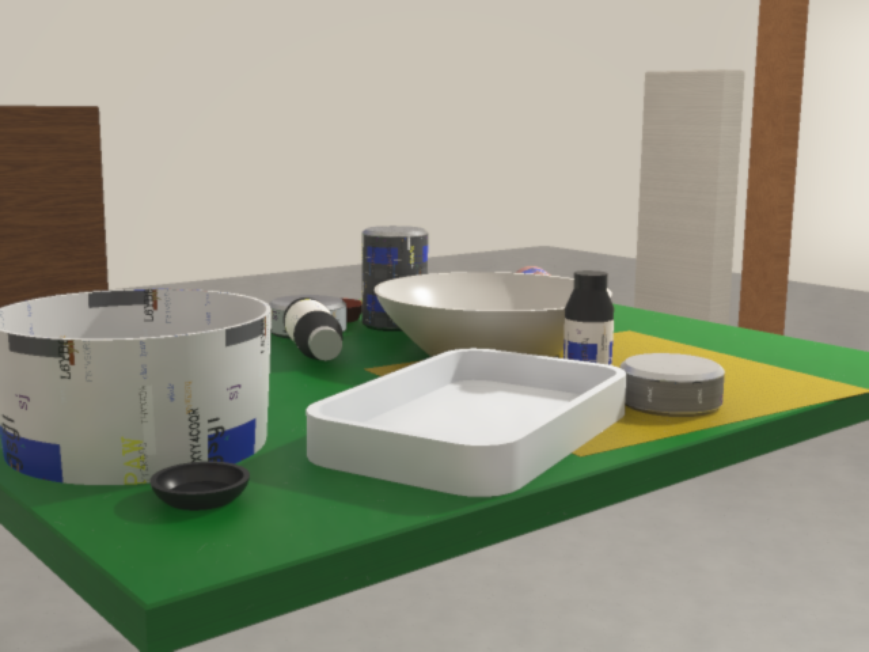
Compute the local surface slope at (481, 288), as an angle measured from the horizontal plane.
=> About 56 deg.
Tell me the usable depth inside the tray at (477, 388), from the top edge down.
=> About 0.027 meters.
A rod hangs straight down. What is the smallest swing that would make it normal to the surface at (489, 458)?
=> About 90 deg.
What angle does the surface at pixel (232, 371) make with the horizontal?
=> About 87 deg.
